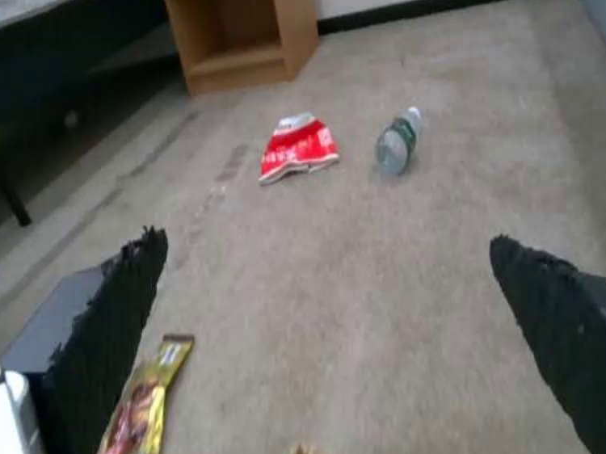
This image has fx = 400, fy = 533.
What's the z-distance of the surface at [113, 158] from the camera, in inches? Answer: ~45.2in
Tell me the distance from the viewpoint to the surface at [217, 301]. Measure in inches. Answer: ~23.1in
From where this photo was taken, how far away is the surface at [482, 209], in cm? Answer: ~59.5cm
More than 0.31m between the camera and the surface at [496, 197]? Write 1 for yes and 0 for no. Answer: 1
